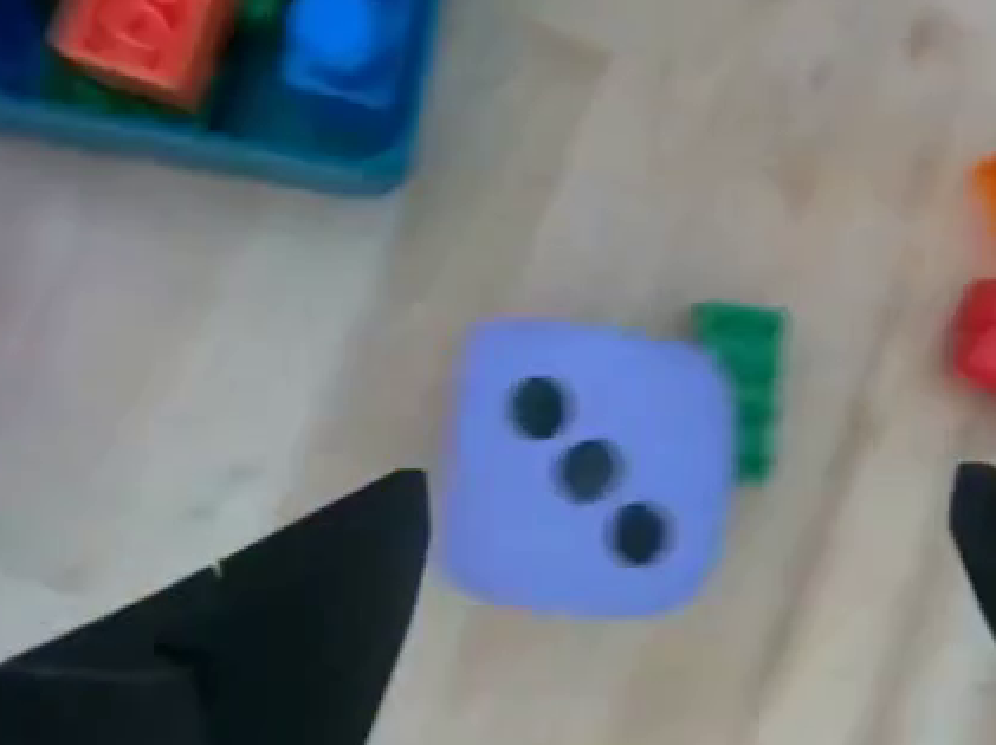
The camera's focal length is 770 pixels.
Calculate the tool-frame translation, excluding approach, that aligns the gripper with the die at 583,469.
1.9 cm left; 4.2 cm down
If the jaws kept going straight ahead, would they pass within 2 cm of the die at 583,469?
No
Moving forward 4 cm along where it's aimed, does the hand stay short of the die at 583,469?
Yes
